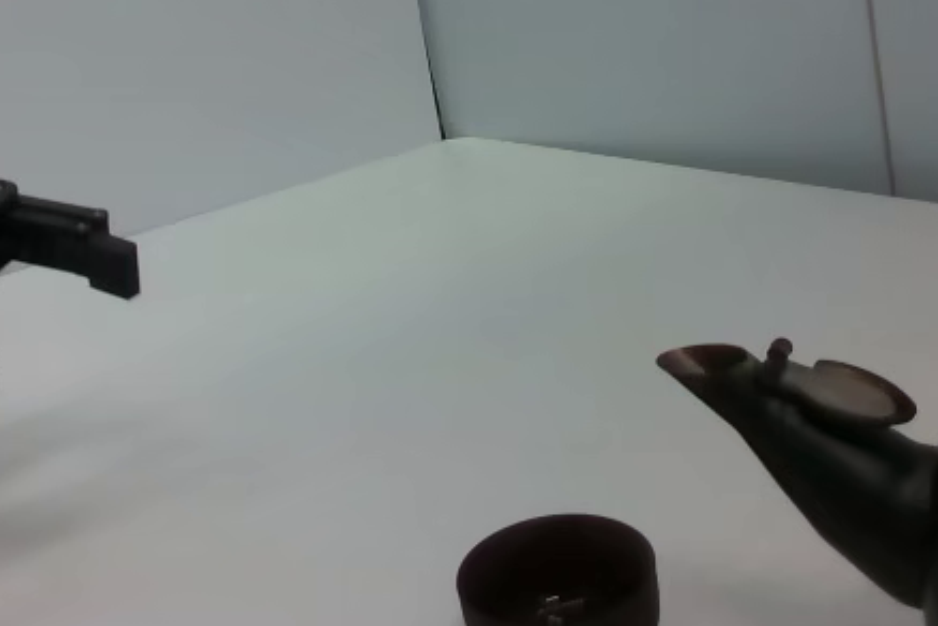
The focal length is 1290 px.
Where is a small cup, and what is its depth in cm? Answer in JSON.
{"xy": [560, 573], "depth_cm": 36.5}
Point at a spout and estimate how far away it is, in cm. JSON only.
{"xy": [859, 481], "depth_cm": 26.3}
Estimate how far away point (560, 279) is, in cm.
63.6
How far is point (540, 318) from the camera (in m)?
0.589
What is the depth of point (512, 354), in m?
0.554
